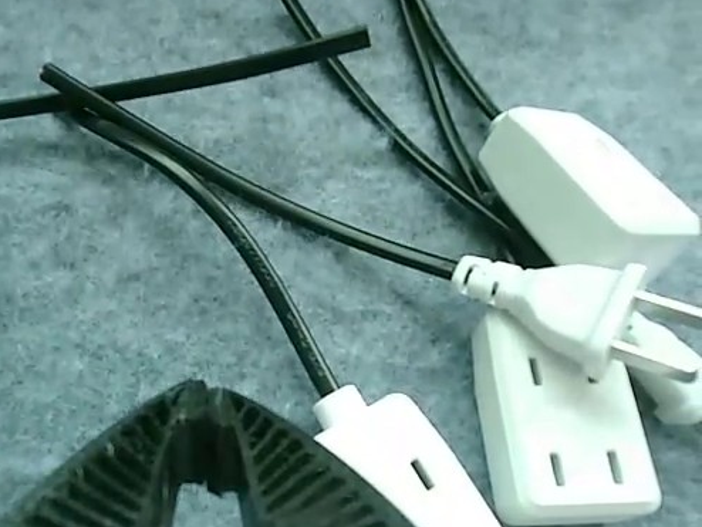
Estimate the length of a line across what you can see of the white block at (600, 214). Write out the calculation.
True size ≈ 5.6 cm
Edges: (501, 115), (658, 272)
Size in the image = √((658 − 501)² + (272 − 115)²) = 222 px
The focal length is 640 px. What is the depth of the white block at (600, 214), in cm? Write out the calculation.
Distance from the camera = focal length × true size / size in the image = 640 × 5.6 / 222 = 16.1 cm
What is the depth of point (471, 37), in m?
0.206
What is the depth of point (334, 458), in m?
0.106
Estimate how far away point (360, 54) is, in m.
0.205
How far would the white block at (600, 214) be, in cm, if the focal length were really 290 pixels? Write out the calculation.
Distance from the camera = focal length × true size / size in the image = 290 × 5.6 / 222 = 7.3 cm
